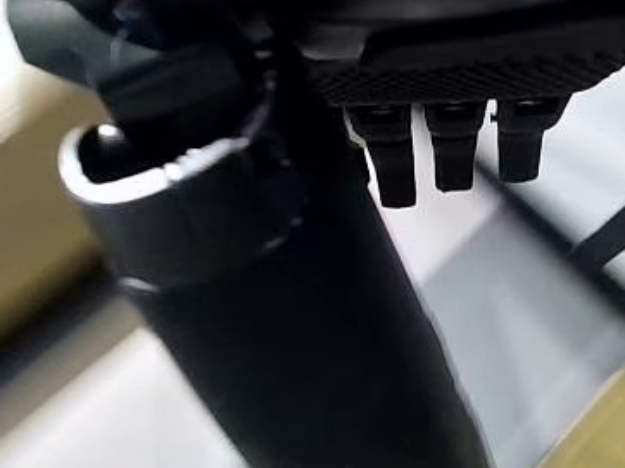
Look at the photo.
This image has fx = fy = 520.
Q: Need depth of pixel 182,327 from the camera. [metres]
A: 0.069 metres
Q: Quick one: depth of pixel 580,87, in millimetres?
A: 71 millimetres
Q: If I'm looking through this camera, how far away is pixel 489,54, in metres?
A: 0.063 metres
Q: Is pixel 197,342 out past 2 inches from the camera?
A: yes
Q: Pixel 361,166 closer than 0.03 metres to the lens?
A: no
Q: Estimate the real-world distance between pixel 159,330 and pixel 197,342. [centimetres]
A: 0.5 centimetres
